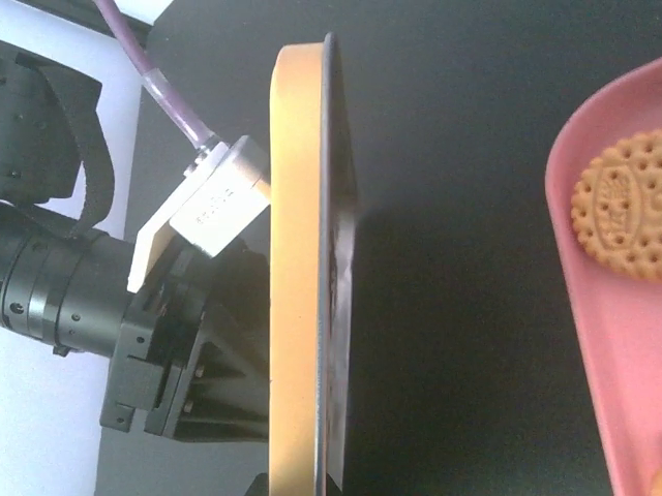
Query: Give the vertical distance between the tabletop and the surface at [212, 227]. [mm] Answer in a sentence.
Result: Relative to the tabletop, the height of the surface at [212, 227] is 102 millimetres.
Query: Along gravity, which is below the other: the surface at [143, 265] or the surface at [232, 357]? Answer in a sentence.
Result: Of the surface at [143, 265] and the surface at [232, 357], the surface at [232, 357] is lower.
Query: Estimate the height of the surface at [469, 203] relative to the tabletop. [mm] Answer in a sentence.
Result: The surface at [469, 203] is 0 millimetres above the tabletop.
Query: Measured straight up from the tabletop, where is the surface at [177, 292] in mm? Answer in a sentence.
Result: Measured up from the tabletop, the surface at [177, 292] is at 107 millimetres.
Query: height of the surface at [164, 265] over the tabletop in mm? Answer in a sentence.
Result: Measured up from the tabletop, the surface at [164, 265] is at 111 millimetres.
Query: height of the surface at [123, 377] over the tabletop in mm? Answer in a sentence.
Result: The surface at [123, 377] is 123 millimetres above the tabletop.
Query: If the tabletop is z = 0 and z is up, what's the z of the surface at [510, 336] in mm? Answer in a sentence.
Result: Measured up from the tabletop, the surface at [510, 336] is at 0 millimetres.
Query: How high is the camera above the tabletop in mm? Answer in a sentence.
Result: The lens's height over the tabletop is 182 millimetres.
